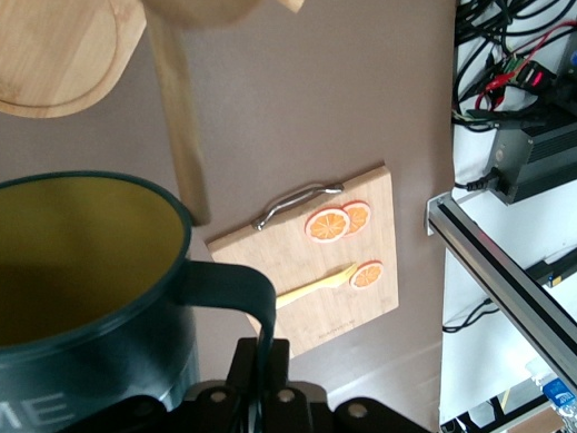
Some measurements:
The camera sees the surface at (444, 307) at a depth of 34.7 in.
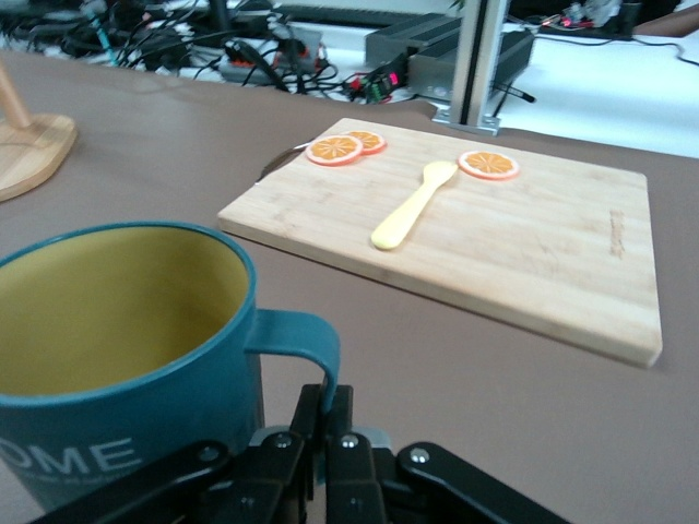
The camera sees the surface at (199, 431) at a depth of 4.4 in.
